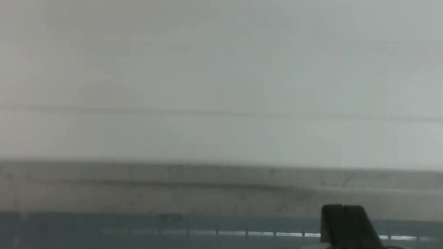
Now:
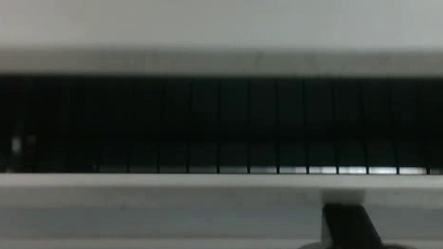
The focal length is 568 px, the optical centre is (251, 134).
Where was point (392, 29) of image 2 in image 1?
[391, 150]
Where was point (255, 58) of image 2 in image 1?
[273, 172]
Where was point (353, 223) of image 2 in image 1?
on the gripper
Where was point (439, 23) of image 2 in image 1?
[432, 145]
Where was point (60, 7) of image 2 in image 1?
[104, 123]
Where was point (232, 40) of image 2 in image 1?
[253, 156]
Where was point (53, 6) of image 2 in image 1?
[97, 122]
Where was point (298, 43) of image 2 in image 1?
[310, 161]
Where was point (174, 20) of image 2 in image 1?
[203, 137]
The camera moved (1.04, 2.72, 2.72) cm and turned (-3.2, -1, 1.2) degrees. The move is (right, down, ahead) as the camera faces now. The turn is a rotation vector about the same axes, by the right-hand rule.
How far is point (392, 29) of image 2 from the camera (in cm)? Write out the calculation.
In image 1: (391, 150)
Lens distortion: small
Corrected for the turn = (391, 150) rotated by (3.2, 1, -1.2) degrees = (402, 115)
Parallax in y = 115 - 29 = 86 px
Pixels from centre = 115 - 134 = -19 px
Depth = (focal length × move down - pixels from centre × move ahead) / parallax = (568 × 2.72 - (-19) × 2.72) / 86 = (1544.96 - (-51.68)) / 86 = 1596.64 / 86 = 18.6 cm
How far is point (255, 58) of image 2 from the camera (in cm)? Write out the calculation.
In image 1: (273, 172)
Lens distortion: small
Corrected for the turn = (273, 172) rotated by (3.2, 1, -1.2) degrees = (283, 140)
Parallax in y = 140 - 58 = 82 px
Pixels from centre = 140 - 134 = 6 px
Depth = (focal length × move down - pixels from centre × move ahead) / parallax = (568 × 2.72 - 6 × 2.72) / 82 = (1544.96 - 16.32) / 82 = 1528.64 / 82 = 18.6 cm
